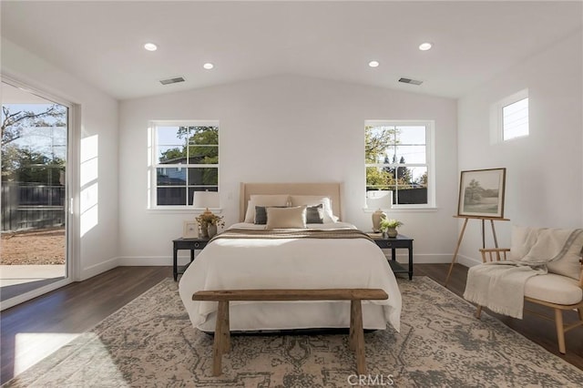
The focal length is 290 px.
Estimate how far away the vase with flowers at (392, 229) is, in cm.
404.3
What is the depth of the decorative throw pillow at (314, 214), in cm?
392.6
